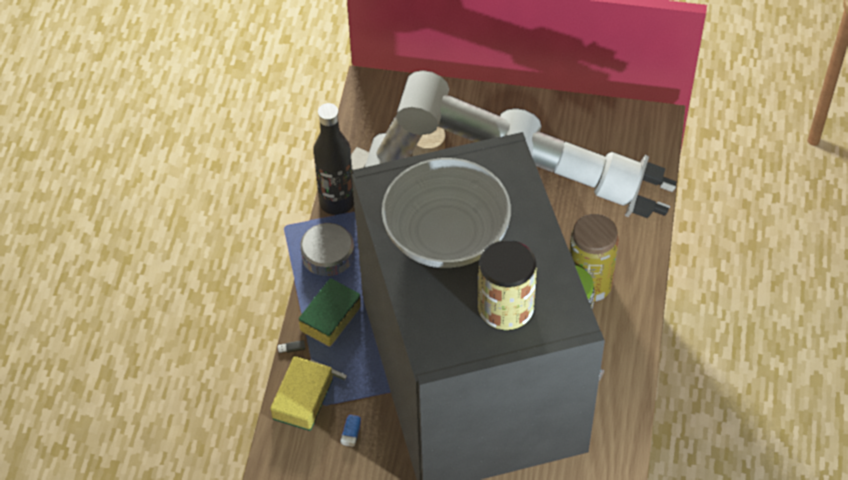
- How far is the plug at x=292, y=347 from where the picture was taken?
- I'd say 2.53 meters.
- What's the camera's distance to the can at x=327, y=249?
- Close to 2.60 meters.
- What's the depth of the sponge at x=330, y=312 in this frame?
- It's roughly 2.53 meters from the lens.
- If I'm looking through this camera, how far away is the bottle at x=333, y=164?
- Approximately 2.57 meters.
